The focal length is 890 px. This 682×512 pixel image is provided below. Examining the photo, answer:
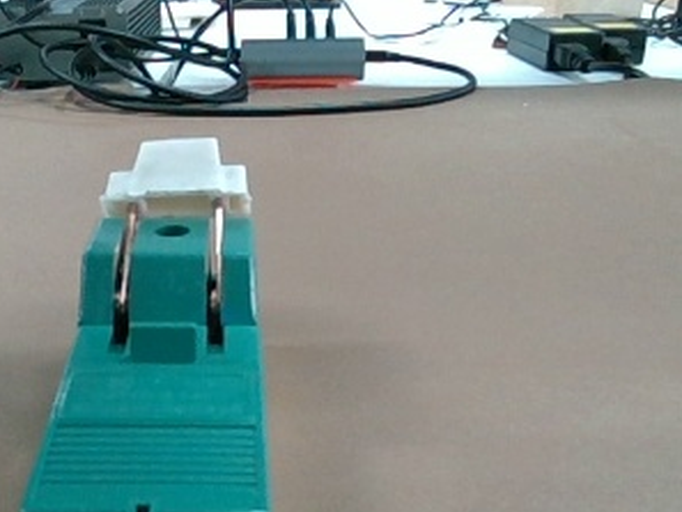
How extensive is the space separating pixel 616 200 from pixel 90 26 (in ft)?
1.260

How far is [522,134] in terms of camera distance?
516 millimetres

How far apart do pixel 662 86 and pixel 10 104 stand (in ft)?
1.479

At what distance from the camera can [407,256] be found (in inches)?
13.34

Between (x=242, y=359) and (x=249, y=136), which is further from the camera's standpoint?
(x=249, y=136)

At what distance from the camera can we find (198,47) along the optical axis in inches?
26.64

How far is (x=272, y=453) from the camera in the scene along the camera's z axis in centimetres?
21.2

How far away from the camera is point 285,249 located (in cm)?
34.2

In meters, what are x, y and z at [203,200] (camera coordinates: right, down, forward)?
(-0.036, -0.014, 0.227)

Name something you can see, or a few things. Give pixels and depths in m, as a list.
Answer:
- load switch (155, 407): 0.171 m
- white lever (177, 175): 0.235 m

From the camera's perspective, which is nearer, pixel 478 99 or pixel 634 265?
pixel 634 265

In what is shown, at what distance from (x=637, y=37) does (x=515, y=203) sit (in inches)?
16.31

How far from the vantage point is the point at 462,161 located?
1.519 feet

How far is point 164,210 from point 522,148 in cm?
30.0

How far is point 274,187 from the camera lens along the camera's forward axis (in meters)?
0.417

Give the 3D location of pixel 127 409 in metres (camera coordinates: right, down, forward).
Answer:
(-0.042, 0.030, 0.169)

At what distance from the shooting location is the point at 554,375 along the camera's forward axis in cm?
25.4

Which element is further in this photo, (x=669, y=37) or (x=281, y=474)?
(x=669, y=37)
